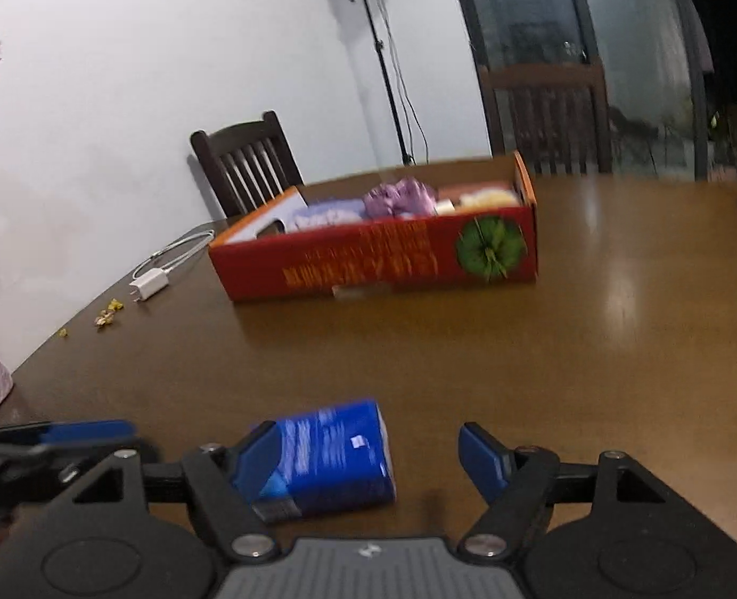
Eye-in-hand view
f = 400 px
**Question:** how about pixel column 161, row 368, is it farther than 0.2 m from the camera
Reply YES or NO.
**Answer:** YES

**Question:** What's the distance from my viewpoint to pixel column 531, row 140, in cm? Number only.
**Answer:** 115.9

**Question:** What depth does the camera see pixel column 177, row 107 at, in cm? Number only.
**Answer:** 86.4

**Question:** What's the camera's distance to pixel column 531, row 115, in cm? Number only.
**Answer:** 112.0

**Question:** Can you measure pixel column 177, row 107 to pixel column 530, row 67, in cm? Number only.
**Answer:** 100.6

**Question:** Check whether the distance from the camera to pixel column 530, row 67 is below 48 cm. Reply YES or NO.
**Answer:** NO

